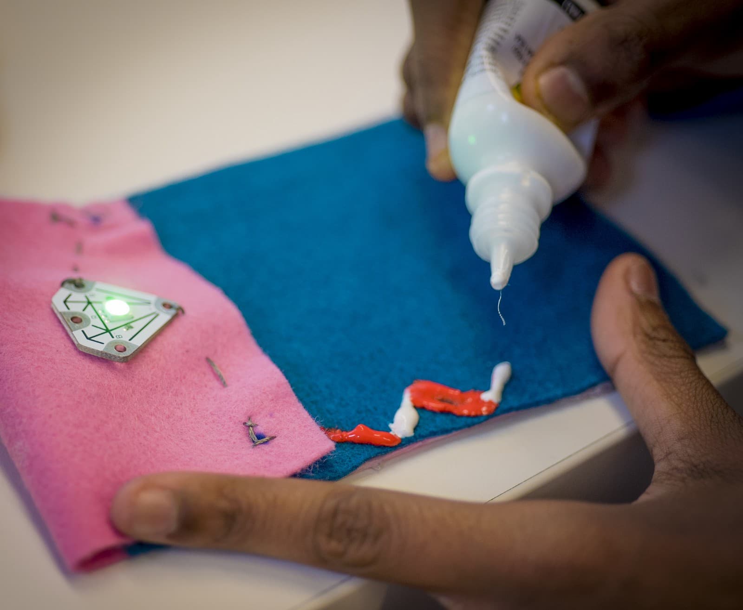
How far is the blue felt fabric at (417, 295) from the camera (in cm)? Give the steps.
Edges: (132, 199), (725, 336)
Real size ≈ 16.9 cm
Size in the image = √((725 − 132)² + (336 − 199)²) = 609 px
Focal length ≈ 1240 px
Distance = focal length × real size / size in the image = 1240 × 16.9 / 609 = 34.4 cm
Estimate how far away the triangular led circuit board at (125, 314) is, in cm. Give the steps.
Edges: (53, 296), (168, 323)
Real size ≈ 2.9 cm
Size in the image = √((168 − 53)² + (323 − 296)²) = 118 px
Distance = focal length × real size / size in the image = 1240 × 2.9 / 118 = 30.5 cm
